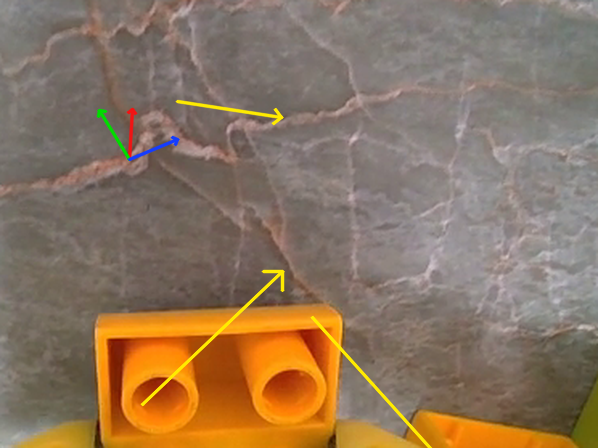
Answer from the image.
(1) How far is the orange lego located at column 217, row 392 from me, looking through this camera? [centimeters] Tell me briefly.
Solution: 8.6 centimeters or so.
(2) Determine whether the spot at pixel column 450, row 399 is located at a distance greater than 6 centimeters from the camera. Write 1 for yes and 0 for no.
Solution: 1
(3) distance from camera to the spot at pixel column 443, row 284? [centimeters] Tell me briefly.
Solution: I'd say 10.7 centimeters.
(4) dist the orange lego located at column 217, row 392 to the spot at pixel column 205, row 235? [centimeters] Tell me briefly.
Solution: roughly 2.3 centimeters
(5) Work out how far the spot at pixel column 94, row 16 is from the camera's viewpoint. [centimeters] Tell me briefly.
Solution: 8.0 centimeters from the camera.
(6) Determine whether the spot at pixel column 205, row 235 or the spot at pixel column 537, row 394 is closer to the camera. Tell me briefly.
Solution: The spot at pixel column 205, row 235 is in front.
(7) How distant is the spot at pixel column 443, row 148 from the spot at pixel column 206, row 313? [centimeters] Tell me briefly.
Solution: Straight line: 4.4 centimeters.
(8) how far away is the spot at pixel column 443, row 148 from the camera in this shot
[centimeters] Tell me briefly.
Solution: The spot at pixel column 443, row 148 sits about 9.9 centimeters away.
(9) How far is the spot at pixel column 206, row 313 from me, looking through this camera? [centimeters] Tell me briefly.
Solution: Around 8.5 centimeters.
